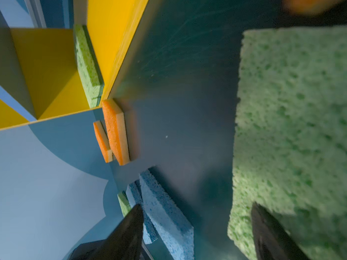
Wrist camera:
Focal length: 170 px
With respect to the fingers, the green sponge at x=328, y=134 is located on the right.
